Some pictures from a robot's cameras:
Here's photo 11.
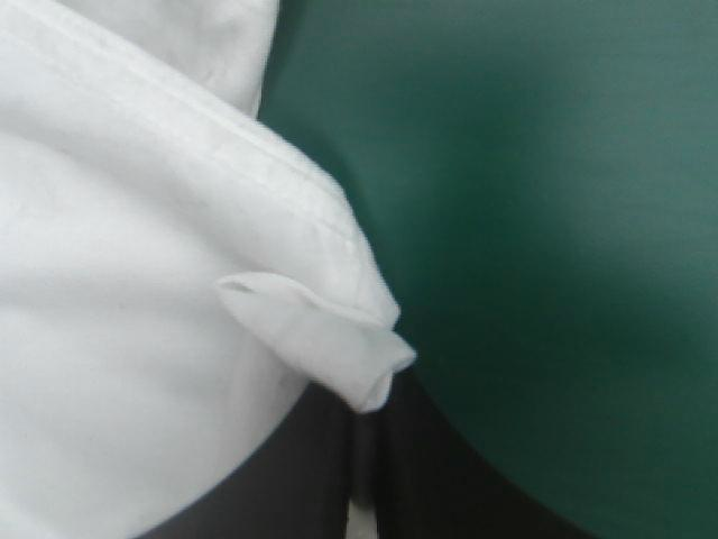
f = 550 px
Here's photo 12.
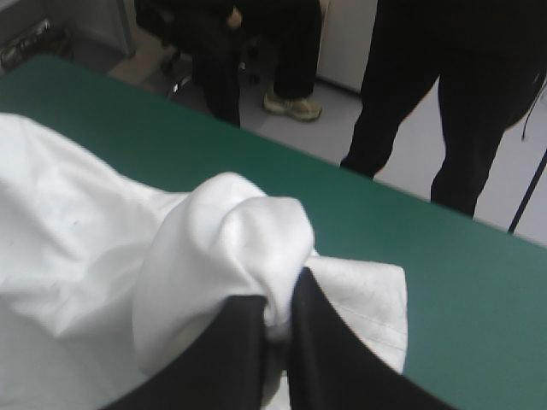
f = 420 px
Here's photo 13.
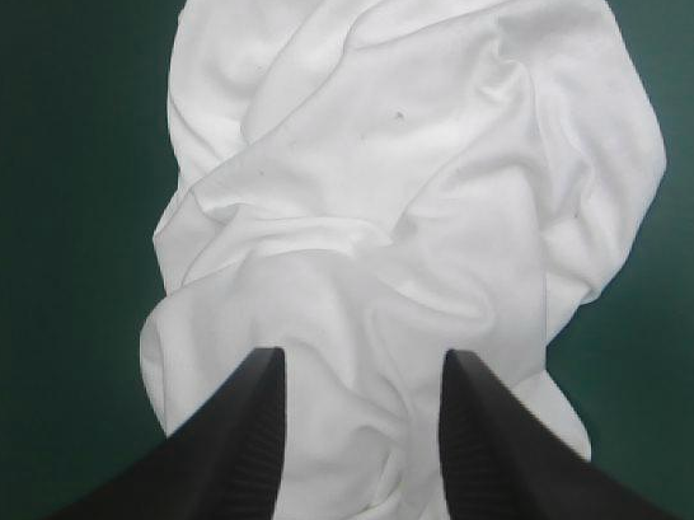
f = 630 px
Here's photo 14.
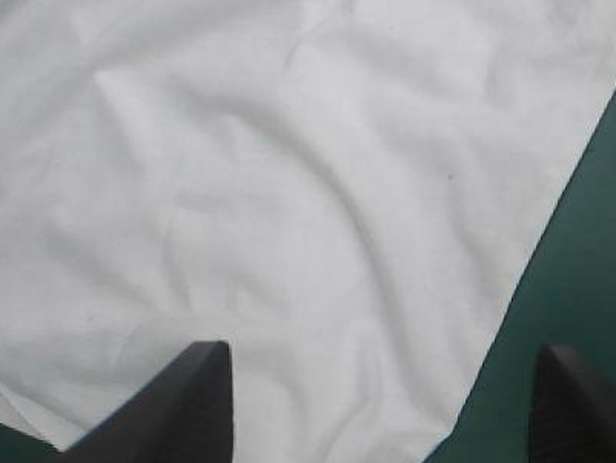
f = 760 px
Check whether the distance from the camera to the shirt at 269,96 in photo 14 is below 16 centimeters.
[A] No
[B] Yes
A
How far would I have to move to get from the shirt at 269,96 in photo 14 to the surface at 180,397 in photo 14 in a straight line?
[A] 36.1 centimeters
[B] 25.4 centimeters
B
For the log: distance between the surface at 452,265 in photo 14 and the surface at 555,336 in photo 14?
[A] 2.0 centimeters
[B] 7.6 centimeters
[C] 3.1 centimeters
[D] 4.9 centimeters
D
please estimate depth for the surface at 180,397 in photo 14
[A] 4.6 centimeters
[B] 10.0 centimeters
B
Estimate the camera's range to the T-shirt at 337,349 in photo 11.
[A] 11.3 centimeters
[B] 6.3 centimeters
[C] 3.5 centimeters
A
